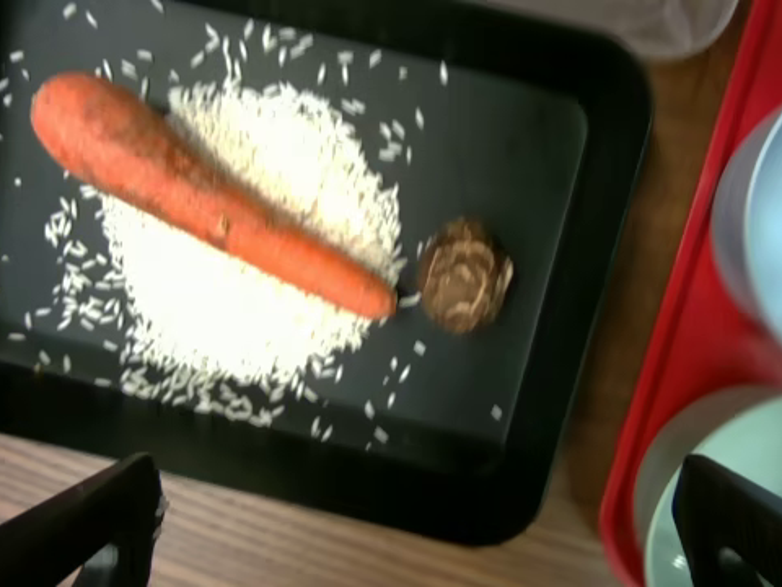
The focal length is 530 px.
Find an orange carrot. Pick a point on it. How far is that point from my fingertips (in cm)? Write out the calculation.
Where the fingertips would meet: at (417, 482), depth ≈ 9.5 cm
Orange carrot: at (101, 131), depth ≈ 17.9 cm
Ahead = object depth − fingertip depth = 17.9 − 9.5 = 8.4 cm
Right of the fingertips ≈ -10.9 cm
Down from the fingertips ≈ -9.0 cm
Straight-line distance = √(ahead² + right² + down²) = √(8.4² + (-10.9)² + (-9.0)²) = 16.4 cm
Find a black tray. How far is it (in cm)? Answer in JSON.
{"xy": [448, 483], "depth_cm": 22.6}
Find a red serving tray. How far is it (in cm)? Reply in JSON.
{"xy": [712, 351], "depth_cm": 22.2}
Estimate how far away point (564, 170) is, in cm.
21.4
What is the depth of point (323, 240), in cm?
20.3
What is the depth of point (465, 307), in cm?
19.5
